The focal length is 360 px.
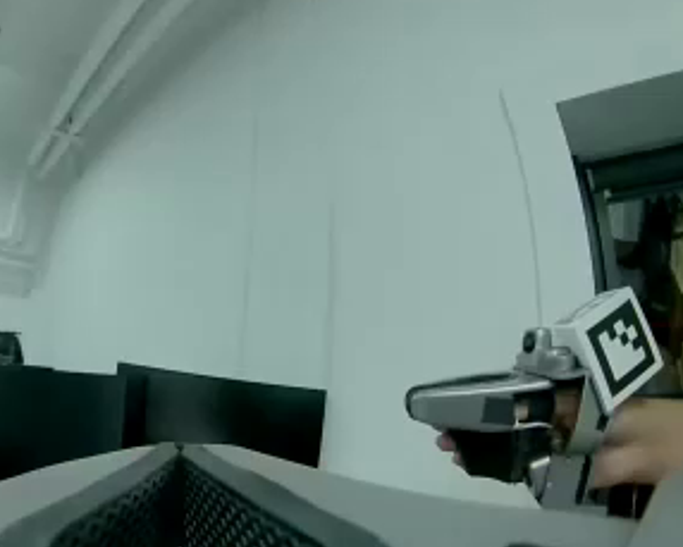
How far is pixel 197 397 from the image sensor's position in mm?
881

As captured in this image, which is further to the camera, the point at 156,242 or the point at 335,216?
the point at 156,242

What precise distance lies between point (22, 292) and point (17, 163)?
1366mm

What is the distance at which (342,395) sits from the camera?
900mm

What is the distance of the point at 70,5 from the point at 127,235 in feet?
5.491

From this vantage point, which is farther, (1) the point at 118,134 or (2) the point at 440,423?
(1) the point at 118,134

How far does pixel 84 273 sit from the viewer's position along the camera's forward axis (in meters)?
2.022

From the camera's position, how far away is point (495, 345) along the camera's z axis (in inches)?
30.27

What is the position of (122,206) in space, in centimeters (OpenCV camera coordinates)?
(-127.3, -41.9, 186.1)

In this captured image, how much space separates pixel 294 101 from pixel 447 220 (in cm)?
68.7

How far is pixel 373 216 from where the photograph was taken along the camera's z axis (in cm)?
96.9

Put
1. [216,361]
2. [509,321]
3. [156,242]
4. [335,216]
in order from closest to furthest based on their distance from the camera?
[509,321]
[335,216]
[216,361]
[156,242]

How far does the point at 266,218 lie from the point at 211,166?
45.4cm

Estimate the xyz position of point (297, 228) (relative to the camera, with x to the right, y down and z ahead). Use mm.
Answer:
(-126, -135, 1090)

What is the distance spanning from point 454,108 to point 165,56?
2.016 metres

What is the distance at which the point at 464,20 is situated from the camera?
0.917 meters

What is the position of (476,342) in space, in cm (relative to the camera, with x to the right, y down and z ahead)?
(28.0, 13.8, 78.6)

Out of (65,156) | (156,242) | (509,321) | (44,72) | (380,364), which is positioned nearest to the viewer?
(509,321)

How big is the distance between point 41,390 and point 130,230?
131.3 cm

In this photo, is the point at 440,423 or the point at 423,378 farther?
the point at 423,378

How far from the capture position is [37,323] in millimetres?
2520

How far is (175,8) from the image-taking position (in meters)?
1.327

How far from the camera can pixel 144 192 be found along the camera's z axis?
67.20 inches
